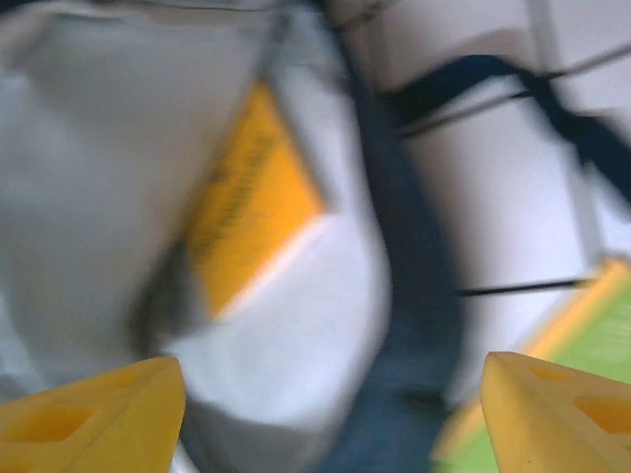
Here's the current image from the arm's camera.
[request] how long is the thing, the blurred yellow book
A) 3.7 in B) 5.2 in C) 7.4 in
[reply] B) 5.2 in
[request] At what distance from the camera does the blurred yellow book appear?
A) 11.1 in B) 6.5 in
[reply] A) 11.1 in
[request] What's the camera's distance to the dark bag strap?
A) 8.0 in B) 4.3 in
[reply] A) 8.0 in
